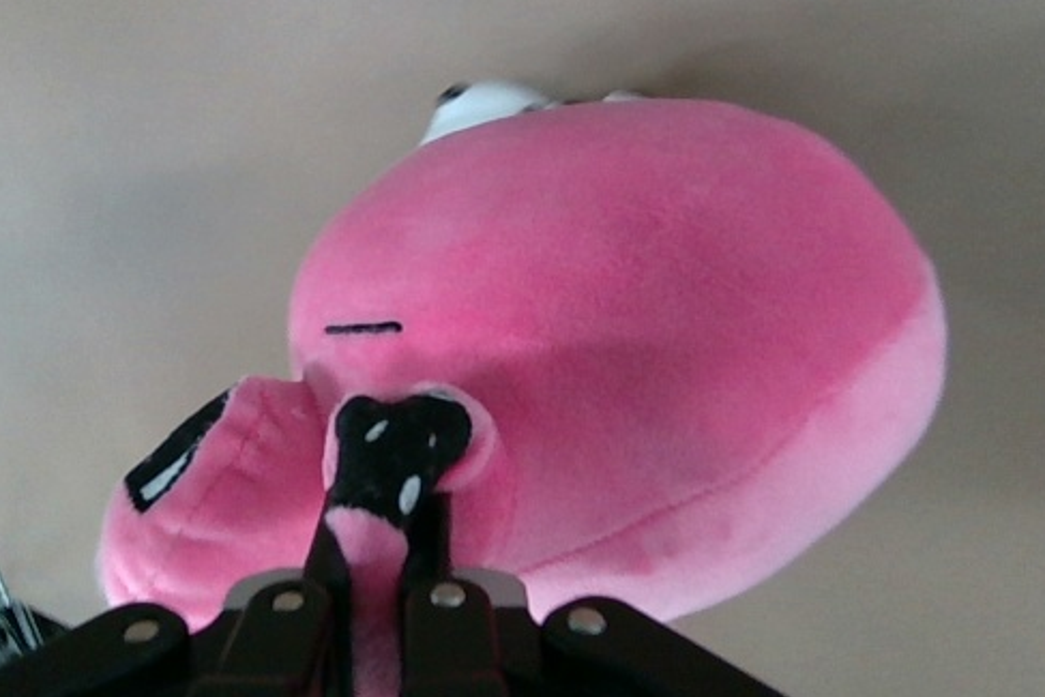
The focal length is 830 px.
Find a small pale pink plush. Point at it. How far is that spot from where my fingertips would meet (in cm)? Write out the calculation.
Where the fingertips would meet: pixel (388, 530), depth ≈ 16.4 cm
Small pale pink plush: pixel (674, 312), depth ≈ 17.4 cm
Forward = object depth - fingertip depth = 17.4 - 16.4 = 1.0 cm
Right of the fingertips ≈ 5.9 cm
Down from the fingertips ≈ -4.2 cm
Total distance = √(forward² + right² + down²) = √(1.0² + 5.9² + (-4.2)²) = 7.3 cm
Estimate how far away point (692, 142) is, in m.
0.200
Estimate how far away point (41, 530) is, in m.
1.288
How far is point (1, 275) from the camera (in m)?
1.062
